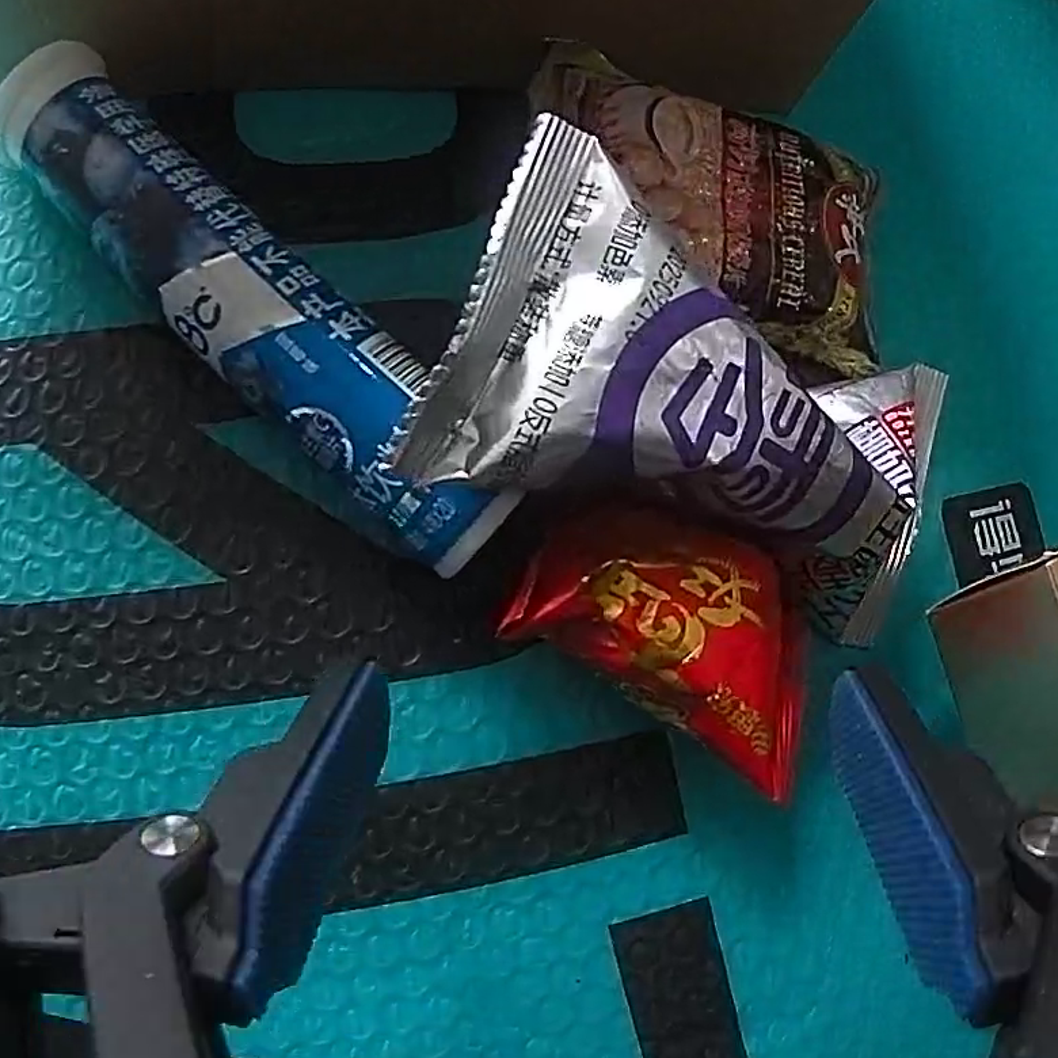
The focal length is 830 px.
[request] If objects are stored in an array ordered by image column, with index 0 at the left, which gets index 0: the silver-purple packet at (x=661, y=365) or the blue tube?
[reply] the blue tube
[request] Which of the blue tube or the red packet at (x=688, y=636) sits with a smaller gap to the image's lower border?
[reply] the red packet
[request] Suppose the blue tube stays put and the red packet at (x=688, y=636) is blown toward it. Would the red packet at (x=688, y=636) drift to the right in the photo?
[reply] no
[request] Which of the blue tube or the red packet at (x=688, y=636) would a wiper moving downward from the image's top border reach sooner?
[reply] the blue tube
